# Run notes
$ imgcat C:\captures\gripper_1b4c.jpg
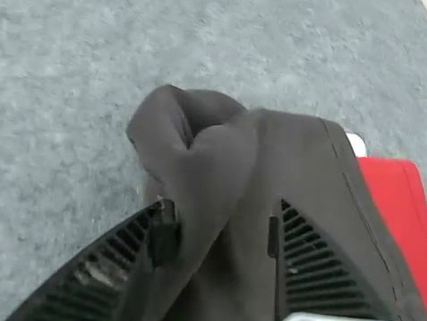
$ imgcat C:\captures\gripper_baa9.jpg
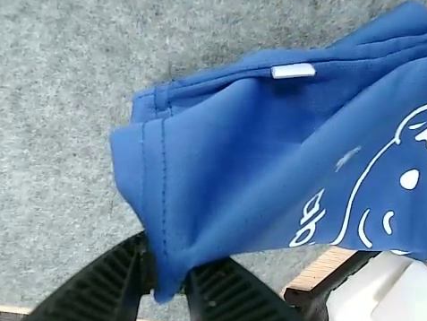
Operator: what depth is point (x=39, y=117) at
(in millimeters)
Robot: 185 mm
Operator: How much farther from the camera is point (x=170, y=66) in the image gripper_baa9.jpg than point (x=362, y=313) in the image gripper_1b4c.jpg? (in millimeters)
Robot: 96 mm
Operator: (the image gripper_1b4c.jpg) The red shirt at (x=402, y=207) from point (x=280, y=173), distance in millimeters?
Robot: 112 mm
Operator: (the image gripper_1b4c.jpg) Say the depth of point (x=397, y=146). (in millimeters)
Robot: 340 mm
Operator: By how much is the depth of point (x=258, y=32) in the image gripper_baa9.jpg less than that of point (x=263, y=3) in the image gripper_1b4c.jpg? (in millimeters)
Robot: 147 mm
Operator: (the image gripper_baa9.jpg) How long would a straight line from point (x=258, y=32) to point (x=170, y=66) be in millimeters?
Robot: 42 mm
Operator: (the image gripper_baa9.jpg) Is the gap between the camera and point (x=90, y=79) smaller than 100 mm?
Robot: No
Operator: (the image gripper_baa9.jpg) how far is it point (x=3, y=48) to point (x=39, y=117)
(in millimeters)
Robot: 34 mm
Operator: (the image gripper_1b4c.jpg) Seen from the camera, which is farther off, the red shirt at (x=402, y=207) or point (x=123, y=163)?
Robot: The red shirt at (x=402, y=207)
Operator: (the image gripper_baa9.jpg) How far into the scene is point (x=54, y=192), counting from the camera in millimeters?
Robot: 205 mm
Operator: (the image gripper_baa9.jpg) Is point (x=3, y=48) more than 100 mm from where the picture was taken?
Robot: Yes
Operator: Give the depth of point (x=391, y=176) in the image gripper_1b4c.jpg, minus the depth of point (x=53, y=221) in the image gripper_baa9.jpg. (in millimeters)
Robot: 62 mm
